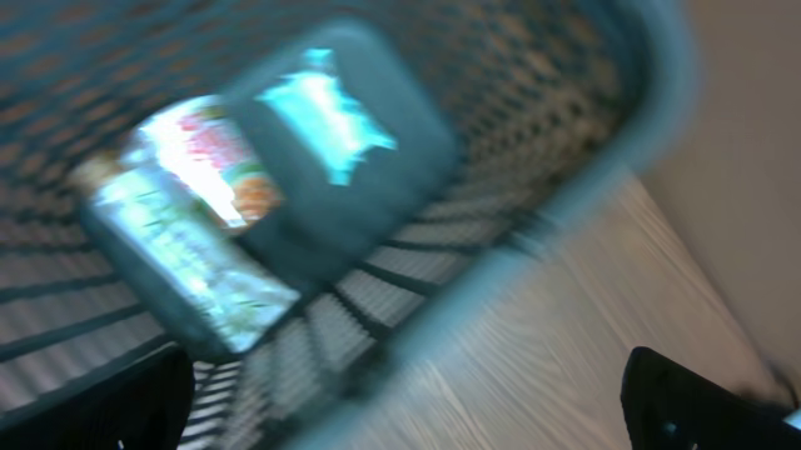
What two moves in the plane normal to the approach direction would put the TCP in line with the basket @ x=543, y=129?
Answer: Right by 10.7 centimeters and up by 0.3 centimeters
What's the along-axis gap between the gripper tips and the basket?
Answer: 23.7 centimeters
